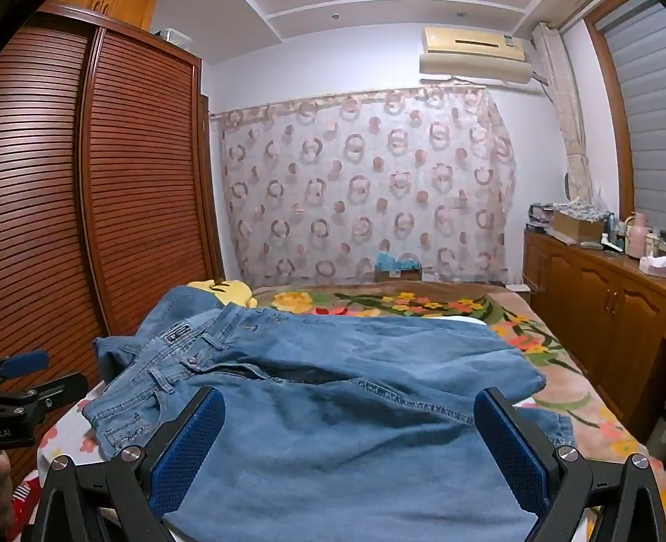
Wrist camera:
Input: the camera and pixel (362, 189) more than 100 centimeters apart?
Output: Yes
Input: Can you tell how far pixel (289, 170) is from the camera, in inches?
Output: Pixel (289, 170) lies at roughly 88.2 inches from the camera.
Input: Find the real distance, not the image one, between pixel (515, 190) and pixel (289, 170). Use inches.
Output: Measured in 3D, the distance from pixel (515, 190) to pixel (289, 170) is 66.2 inches.
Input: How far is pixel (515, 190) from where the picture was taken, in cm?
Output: Pixel (515, 190) appears at a camera distance of 189.6 centimeters.
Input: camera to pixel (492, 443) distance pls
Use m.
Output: Measured from the camera, pixel (492, 443) is 0.084 meters away.
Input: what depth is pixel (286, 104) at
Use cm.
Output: The camera is separated from pixel (286, 104) by 213.0 centimeters.
